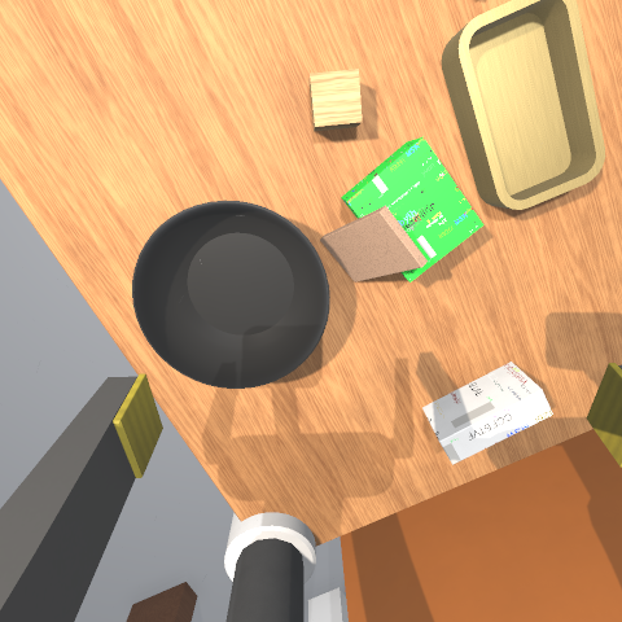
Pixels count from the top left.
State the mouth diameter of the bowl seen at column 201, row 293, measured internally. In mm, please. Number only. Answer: 136
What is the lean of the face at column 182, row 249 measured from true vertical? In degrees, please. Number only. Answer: 48
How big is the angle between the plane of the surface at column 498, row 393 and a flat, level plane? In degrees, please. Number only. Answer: 90
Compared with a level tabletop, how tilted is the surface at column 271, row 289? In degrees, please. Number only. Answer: 0
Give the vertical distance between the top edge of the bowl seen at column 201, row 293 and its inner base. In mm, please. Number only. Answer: 44
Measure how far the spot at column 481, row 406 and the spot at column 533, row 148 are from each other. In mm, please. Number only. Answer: 207
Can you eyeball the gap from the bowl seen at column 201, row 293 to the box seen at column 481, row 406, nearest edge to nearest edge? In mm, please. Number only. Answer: 129
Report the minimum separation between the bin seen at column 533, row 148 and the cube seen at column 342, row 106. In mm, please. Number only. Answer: 65
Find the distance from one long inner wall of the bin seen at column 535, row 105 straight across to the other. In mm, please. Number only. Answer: 66
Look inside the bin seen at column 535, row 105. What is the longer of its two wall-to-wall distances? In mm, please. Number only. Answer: 115
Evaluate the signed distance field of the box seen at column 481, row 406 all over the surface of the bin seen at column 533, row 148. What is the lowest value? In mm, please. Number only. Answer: 140
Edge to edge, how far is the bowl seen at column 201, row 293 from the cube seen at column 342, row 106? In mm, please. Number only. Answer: 63
